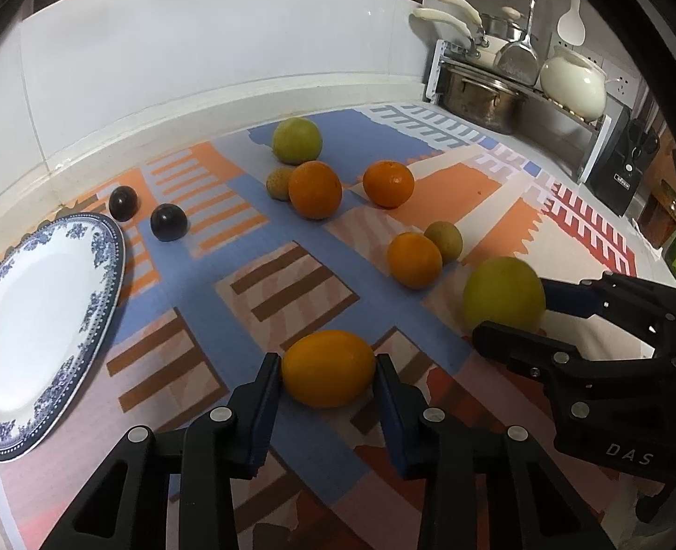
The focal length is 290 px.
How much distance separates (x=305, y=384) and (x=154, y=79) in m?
0.347

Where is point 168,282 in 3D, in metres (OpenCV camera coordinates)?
(-0.103, 0.003, 0.153)

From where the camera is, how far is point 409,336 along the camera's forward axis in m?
0.146

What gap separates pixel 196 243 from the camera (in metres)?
0.178

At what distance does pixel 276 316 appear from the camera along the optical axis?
0.146m

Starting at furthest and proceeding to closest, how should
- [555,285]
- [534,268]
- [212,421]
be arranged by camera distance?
[534,268], [555,285], [212,421]

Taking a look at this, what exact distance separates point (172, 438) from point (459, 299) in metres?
0.165

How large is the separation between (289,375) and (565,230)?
33.7 cm

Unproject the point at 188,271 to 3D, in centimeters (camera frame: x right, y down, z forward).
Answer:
(-9.2, -0.3, 16.1)

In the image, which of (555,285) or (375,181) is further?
(375,181)

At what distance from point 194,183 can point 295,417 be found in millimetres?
218

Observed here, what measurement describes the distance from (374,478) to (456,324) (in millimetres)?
95

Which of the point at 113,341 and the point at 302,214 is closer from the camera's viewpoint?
the point at 113,341

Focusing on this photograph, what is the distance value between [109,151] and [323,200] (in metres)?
0.261

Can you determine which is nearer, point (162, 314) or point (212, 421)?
point (212, 421)

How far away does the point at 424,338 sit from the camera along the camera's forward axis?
14.6 cm

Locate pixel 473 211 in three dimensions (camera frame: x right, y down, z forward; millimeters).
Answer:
(126, -59, 240)

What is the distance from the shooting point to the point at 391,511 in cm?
8.7

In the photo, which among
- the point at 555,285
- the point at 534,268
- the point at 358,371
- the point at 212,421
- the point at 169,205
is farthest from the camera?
the point at 534,268

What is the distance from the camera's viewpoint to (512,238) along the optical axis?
0.222 meters

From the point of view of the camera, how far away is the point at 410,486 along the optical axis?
0.310 ft

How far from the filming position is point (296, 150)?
0.243 metres

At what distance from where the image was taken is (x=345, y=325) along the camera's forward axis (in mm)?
147
